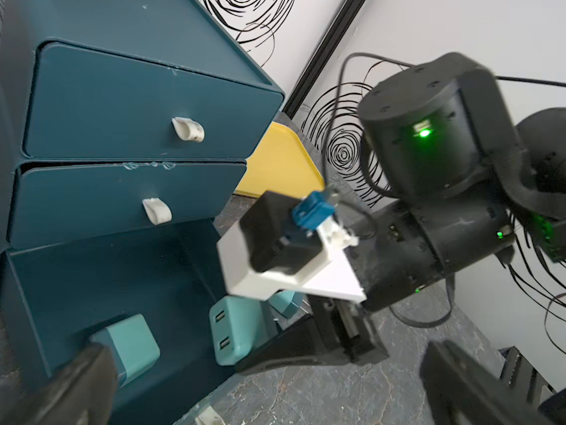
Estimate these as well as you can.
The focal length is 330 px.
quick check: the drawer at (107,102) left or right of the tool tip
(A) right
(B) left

B

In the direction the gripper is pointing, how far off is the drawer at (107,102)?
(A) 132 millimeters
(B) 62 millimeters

A

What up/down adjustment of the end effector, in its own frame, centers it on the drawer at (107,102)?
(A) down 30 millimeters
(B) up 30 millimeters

B

